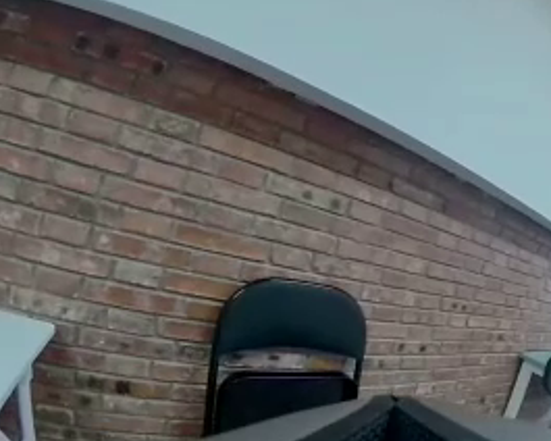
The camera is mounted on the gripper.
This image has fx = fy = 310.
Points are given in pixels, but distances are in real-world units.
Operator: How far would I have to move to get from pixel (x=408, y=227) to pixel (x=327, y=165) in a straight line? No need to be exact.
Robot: About 34 centimeters.
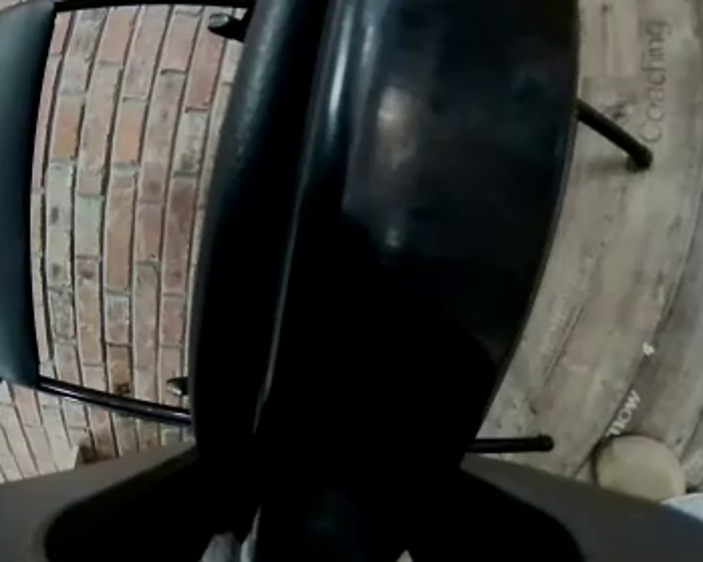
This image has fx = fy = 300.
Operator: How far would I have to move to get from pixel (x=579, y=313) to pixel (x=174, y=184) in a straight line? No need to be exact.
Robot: About 71 centimeters.
